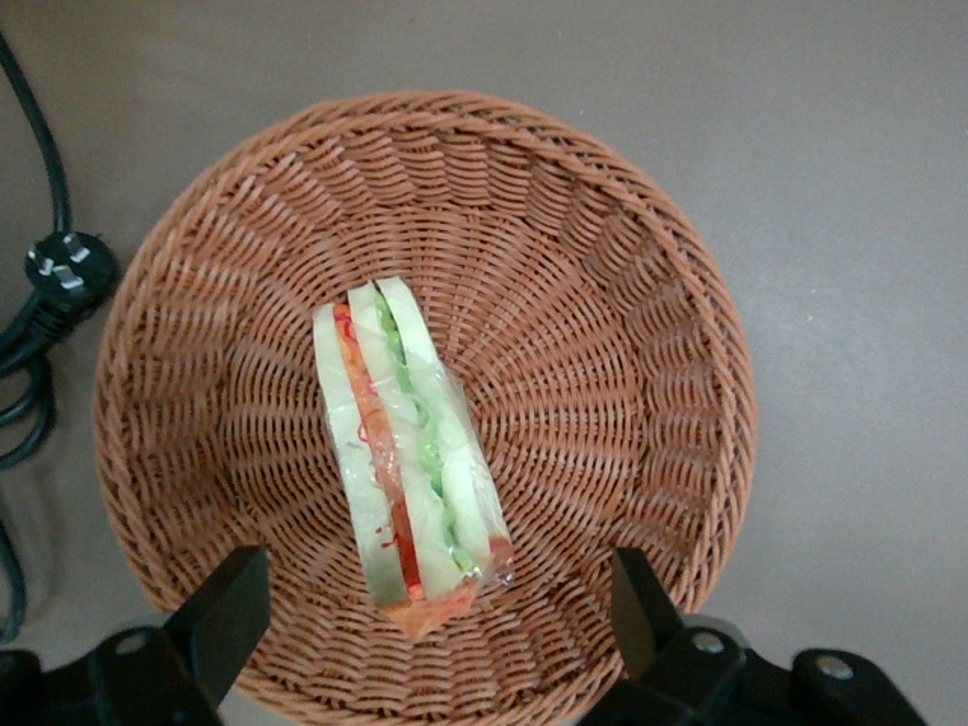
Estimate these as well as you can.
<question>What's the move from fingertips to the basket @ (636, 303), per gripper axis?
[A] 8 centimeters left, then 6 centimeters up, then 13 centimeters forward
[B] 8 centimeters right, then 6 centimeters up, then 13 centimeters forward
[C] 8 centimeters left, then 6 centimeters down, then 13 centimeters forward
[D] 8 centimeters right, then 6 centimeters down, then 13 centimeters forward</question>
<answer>B</answer>
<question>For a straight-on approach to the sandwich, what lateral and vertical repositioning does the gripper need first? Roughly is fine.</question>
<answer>2 centimeters left, then 1 centimeter up</answer>
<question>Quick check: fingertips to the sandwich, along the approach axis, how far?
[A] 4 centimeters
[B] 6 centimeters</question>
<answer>B</answer>
